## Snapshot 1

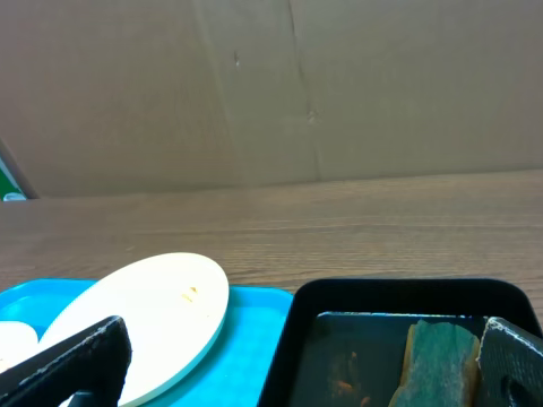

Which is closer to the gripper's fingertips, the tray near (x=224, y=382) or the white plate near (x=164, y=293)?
tray
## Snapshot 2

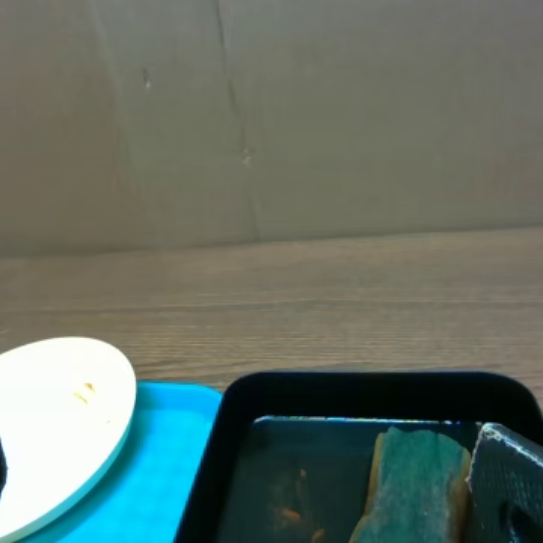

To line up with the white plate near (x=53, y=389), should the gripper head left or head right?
left
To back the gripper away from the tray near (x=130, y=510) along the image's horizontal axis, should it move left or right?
right
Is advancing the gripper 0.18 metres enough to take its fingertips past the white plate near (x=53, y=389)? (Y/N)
N
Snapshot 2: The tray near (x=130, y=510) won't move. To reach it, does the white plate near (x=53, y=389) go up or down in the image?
down
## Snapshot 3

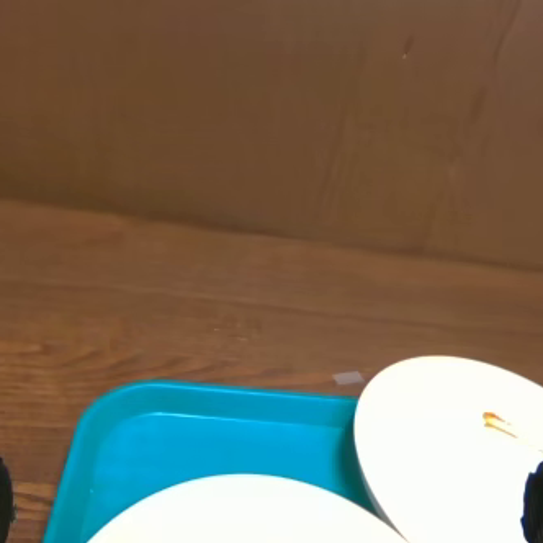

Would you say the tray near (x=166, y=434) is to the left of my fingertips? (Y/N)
Y
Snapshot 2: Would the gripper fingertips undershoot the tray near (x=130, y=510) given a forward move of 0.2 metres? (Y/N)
N
